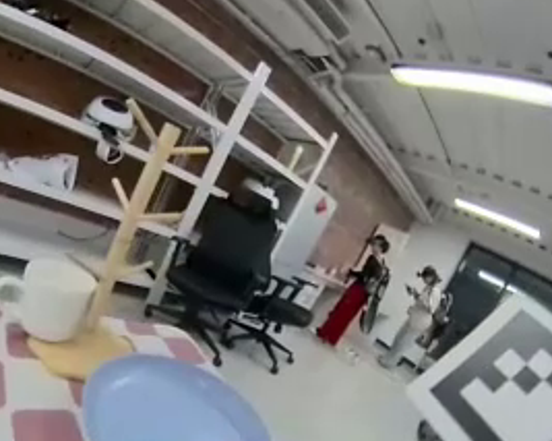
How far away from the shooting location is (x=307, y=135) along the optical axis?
2.955 m

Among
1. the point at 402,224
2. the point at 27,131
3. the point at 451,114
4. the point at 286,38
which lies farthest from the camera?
the point at 402,224

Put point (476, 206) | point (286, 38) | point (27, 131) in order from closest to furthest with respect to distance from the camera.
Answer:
point (27, 131) < point (286, 38) < point (476, 206)

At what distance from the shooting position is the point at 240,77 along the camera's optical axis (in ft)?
7.636

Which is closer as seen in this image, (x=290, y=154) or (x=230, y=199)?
(x=230, y=199)

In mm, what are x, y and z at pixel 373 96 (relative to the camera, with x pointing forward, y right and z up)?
(3676, 1138, 1470)

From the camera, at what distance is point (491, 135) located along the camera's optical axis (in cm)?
308.8

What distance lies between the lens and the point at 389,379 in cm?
352.4

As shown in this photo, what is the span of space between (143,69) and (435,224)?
5.544 metres

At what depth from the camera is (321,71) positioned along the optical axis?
3.082 meters

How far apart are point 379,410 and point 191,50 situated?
3.307 meters

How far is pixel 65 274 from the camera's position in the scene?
362 millimetres

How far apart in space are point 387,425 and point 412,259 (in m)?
4.121

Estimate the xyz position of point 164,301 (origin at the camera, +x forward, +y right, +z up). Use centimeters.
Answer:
(231.2, -89.1, -62.6)

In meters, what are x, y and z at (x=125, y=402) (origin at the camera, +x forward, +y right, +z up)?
(0.310, -0.186, -0.221)

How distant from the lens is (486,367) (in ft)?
0.320

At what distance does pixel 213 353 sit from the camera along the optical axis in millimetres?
1906

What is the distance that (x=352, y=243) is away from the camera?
16.151ft

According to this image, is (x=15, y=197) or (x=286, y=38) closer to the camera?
(x=15, y=197)

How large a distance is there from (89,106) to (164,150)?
6.079 ft

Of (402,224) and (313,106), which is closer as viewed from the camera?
(313,106)

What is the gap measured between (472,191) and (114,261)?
5203mm

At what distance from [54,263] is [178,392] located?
264mm
